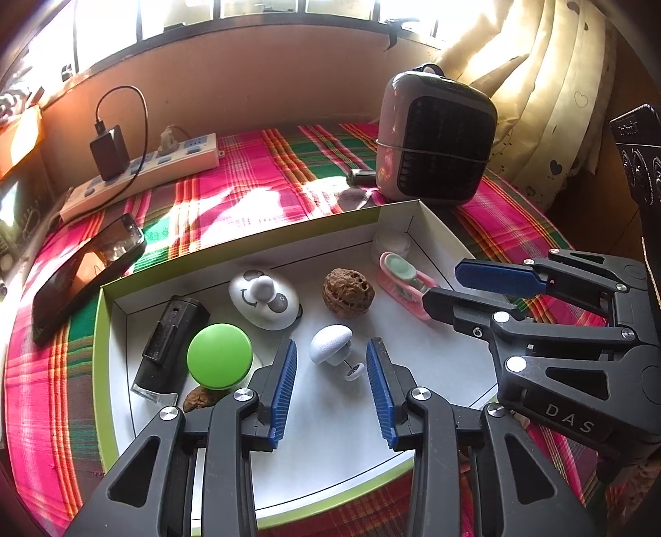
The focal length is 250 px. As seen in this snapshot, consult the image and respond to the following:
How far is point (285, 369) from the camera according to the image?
0.095 metres

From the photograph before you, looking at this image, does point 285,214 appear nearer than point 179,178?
Yes

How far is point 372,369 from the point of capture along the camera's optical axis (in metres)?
0.106

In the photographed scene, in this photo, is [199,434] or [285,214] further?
[285,214]

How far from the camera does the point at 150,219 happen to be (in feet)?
0.684

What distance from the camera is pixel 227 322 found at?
148 millimetres

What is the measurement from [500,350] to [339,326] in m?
0.079

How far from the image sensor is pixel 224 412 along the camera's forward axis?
68 mm

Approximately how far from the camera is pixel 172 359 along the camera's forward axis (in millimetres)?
111

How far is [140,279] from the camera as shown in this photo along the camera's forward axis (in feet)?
0.416

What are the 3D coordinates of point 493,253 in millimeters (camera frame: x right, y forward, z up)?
(159, 212, 26)

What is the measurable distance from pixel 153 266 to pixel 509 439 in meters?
0.186

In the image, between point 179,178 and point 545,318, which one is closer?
point 545,318

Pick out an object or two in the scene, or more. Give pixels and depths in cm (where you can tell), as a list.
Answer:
- walnut [348,293]: 13.8 cm
- black case [171,338]: 11.5 cm
- box [98,330]
- green cap [218,356]: 10.5 cm
- panda egg [264,298]: 13.7 cm
- clear jar [391,245]

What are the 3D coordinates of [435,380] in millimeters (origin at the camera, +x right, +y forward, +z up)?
(63, 135, -60)

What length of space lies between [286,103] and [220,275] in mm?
373

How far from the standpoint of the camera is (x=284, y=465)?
10.2 cm

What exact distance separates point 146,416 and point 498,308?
0.636ft
